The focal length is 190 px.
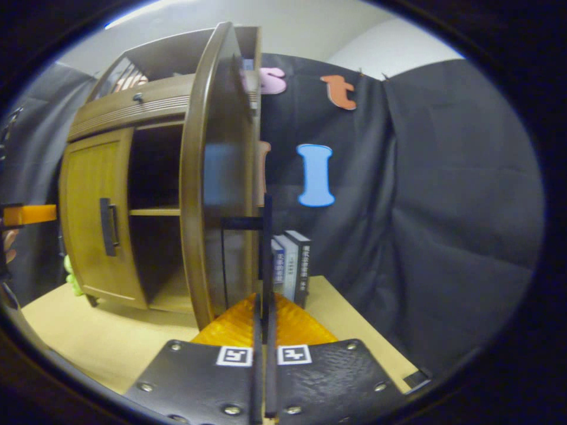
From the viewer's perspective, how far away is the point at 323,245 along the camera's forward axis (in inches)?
33.42

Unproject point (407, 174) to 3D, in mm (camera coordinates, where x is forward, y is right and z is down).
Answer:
(811, 649, -224)

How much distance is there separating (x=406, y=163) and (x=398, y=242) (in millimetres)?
465

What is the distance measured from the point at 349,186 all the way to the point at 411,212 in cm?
36.0

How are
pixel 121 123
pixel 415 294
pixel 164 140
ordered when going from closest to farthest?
1. pixel 121 123
2. pixel 164 140
3. pixel 415 294

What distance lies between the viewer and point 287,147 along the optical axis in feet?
2.535

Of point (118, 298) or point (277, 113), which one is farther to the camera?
point (277, 113)

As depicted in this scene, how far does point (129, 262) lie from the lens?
12.14 inches

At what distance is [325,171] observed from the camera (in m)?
0.818

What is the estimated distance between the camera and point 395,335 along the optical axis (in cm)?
69.8

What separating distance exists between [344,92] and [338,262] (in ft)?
3.394

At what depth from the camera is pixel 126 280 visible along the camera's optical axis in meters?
0.306

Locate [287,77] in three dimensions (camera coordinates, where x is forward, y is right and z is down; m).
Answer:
(0.743, 0.048, -0.796)

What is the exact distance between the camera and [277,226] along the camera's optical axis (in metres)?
0.791

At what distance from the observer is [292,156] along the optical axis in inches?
30.71

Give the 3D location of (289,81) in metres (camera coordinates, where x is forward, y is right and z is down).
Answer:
(0.747, 0.054, -0.755)

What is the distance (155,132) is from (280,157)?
20.70 inches

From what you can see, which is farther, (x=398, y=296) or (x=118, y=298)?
(x=398, y=296)

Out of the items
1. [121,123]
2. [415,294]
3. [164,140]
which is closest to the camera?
[121,123]

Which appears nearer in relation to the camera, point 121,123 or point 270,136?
point 121,123

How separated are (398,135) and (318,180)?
0.607m

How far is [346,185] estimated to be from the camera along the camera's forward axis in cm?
84.4

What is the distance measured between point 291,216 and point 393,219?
56.3 centimetres
